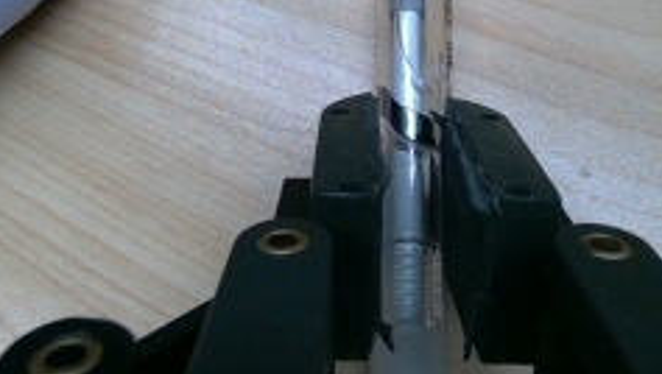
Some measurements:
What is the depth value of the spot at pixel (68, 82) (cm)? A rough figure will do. About 12 cm from the camera.
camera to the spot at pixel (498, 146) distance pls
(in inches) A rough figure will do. The spot at pixel (498, 146) sits about 3 in away.
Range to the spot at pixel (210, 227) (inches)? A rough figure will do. The spot at pixel (210, 227) sits about 4 in away.
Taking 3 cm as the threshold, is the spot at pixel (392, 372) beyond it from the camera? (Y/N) Y
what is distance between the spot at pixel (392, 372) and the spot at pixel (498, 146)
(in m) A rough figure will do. About 0.03 m apart.
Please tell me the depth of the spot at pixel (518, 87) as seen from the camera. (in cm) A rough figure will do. 12 cm, roughly.
